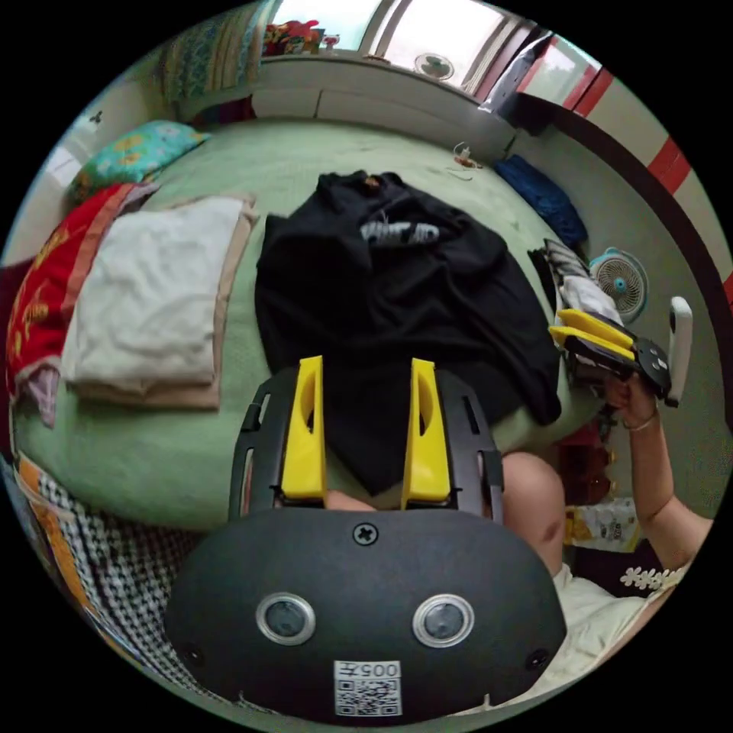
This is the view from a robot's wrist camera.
**What's the depth to point (386, 248)?
Options: 33 centimeters | 16 centimeters**
33 centimeters

**What distance is point (240, 229) from the camera at?
Options: 26 centimeters | 45 centimeters | 75 centimeters**
26 centimeters

**Camera-to-point (254, 344) range?
Options: 24 centimeters | 15 centimeters**
24 centimeters

**How far away from the viewer does point (514, 498) sit?
Options: 25 centimeters | 14 centimeters**
25 centimeters

